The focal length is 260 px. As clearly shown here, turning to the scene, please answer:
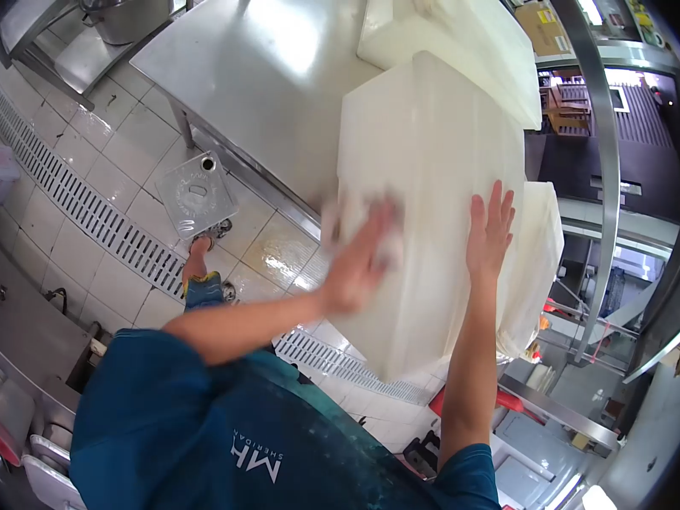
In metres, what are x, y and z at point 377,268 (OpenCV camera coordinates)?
(0.045, 0.016, 0.309)

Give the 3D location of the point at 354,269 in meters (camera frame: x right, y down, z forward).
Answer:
(0.018, 0.018, 0.320)

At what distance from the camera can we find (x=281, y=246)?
130.2 cm

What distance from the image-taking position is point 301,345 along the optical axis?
149.7cm

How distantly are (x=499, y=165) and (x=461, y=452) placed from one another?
43.0 cm

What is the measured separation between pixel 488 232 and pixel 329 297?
9.38 inches

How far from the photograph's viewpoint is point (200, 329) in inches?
11.12

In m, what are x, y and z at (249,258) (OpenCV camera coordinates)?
(-0.439, 0.019, 1.221)

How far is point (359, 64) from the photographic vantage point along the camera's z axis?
0.43 m

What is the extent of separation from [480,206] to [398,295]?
17.0cm

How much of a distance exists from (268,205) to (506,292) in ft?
3.54

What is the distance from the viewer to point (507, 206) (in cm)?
36.3

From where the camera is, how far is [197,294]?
62.6cm

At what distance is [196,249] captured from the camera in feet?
3.26

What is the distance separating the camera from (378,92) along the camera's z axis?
0.33 meters

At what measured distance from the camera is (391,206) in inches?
12.11

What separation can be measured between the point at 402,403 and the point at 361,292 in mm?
2309

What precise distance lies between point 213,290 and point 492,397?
2.202ft
